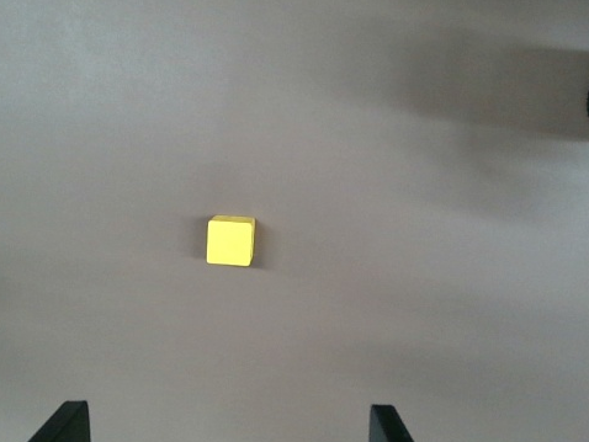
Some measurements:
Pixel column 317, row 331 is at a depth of 60 cm.
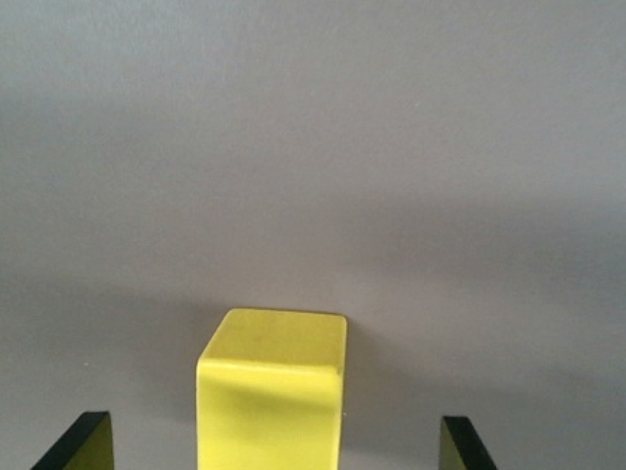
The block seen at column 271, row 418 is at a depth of 19 cm.
